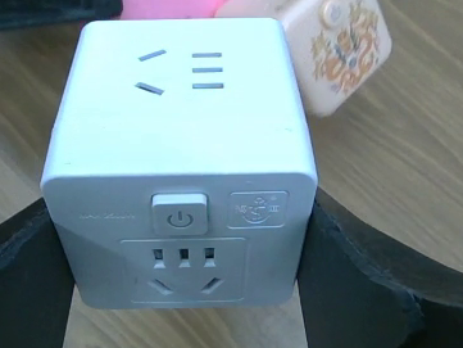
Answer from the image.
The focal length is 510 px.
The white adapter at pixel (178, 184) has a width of 5.7cm.
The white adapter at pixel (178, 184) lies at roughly 10.7cm from the camera.
